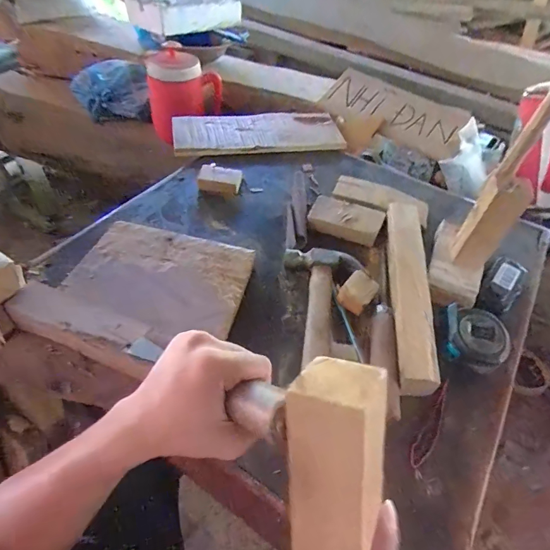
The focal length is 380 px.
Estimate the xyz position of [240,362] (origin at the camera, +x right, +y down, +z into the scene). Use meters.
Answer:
(-0.024, 0.060, 0.263)

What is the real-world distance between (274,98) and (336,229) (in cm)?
58.0

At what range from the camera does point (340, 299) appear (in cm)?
50.1

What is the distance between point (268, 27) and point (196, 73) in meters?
0.592

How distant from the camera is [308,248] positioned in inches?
22.32

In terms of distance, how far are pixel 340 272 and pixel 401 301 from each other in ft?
0.310

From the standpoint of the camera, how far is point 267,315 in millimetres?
513

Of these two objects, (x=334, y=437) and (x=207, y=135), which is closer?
(x=334, y=437)

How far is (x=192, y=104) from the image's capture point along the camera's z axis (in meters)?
1.099

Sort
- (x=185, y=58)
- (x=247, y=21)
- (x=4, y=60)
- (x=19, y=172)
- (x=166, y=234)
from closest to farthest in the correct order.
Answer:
(x=166, y=234) → (x=185, y=58) → (x=4, y=60) → (x=247, y=21) → (x=19, y=172)

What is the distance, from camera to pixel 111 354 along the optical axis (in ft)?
1.334

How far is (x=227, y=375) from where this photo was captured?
0.257 metres

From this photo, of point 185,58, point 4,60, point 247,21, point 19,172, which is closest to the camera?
point 185,58

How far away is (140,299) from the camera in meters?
0.461

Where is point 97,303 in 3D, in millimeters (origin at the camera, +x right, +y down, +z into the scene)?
(-211, 34, 455)

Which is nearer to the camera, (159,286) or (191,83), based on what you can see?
(159,286)

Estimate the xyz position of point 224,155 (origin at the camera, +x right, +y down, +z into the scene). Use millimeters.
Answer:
(-100, -236, 753)

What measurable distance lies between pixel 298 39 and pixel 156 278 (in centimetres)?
138.6

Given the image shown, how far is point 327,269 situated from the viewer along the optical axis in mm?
550

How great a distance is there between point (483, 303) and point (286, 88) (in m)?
1.018

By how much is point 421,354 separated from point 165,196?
46.8 centimetres

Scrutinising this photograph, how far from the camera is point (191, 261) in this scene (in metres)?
0.542

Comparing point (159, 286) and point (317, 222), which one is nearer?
point (159, 286)
